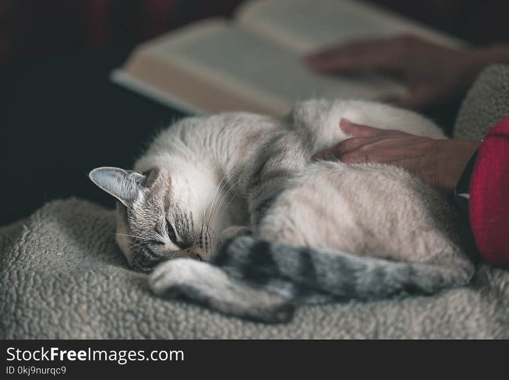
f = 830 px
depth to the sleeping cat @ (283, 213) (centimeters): 81.2
